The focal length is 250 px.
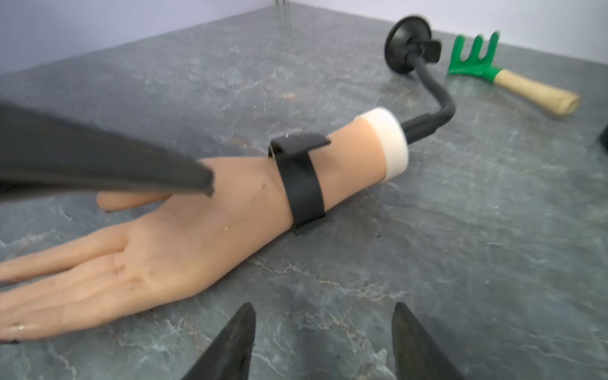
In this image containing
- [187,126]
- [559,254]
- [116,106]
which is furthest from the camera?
[116,106]

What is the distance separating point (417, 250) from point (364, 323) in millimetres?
56

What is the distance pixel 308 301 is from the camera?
0.14 m

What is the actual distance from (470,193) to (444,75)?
210 millimetres

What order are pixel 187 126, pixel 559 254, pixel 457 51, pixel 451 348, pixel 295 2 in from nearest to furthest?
pixel 451 348 < pixel 559 254 < pixel 187 126 < pixel 457 51 < pixel 295 2

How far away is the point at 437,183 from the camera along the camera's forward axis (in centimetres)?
19.3

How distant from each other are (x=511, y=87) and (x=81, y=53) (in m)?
0.70

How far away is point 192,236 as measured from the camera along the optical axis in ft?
0.45

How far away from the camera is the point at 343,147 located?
0.508 feet

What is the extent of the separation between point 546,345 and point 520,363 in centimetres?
1.8

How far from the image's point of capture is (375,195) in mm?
191

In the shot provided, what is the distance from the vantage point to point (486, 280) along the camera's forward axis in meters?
0.14

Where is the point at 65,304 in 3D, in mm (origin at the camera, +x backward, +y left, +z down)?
(-128, 113, 50)

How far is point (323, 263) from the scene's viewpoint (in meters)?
0.16

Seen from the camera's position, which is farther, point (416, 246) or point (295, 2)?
point (295, 2)

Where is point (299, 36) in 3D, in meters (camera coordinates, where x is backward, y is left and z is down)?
(-0.466, 0.007, -0.276)

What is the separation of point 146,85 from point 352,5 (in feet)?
1.57

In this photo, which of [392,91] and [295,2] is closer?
[392,91]

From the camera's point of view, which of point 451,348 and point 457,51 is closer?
point 451,348

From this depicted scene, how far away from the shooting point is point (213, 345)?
7.5cm

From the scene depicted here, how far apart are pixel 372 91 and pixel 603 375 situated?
0.925 feet

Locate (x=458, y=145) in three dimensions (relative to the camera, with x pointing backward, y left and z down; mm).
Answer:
(-222, -146, -39)

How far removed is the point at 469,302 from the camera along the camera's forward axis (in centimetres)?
13.5
